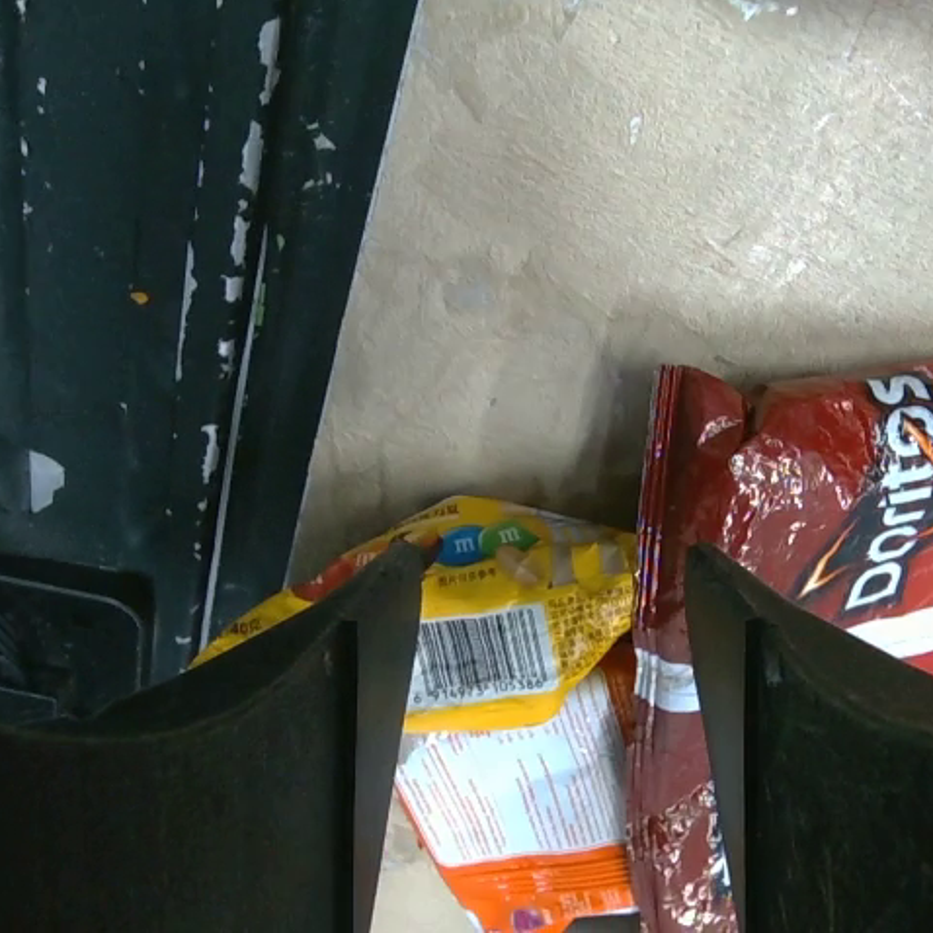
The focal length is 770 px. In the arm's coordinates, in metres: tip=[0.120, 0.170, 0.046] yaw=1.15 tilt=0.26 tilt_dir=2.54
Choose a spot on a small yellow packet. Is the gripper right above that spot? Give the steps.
Small yellow packet: at (529, 596)
Going straight down, the gripper lands at: (545, 441)
Error right in the image: about -0.004 m
Error up in the image: about -0.020 m
Image right, in the arm's axes = (cos(yaw), sin(yaw)) = (cos(1.15), sin(1.15)) = (0.408, 0.913)
Image up, in the arm's axes = (-sin(yaw), cos(yaw)) = (-0.913, 0.408)
Move = error right * image right + error up * image up = -0.004 * (0.408, 0.913) + (-0.020) * (-0.913, 0.408) = (0.017, -0.012) m
New position = tip + move = (0.120, 0.170) + (0.017, -0.012) = (0.137, 0.158) m
Distance to move = sqrt(0.017^2 + (-0.012)^2) = 0.021 m
Lined up (within 0.02 m)? 0.021 >= 0.02, so no
